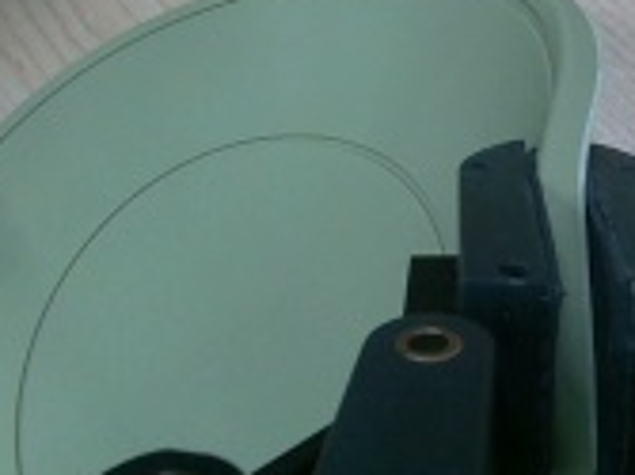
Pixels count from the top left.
### What distance separates the surface at <39, 66> from the camera (m)?
I'd estimate 0.210 m.

### Out of the surface at <287, 115> and the surface at <370, 461>, which one is the farther away?
The farther one is the surface at <287, 115>.

### Could you tell me how far apart the surface at <553, 454> and the surface at <287, 115> really are (m)?
I'd say 0.096 m.

### What's the spatial distance between the surface at <294, 172> and the surface at <39, 66> (m)?
Straight line: 0.090 m.

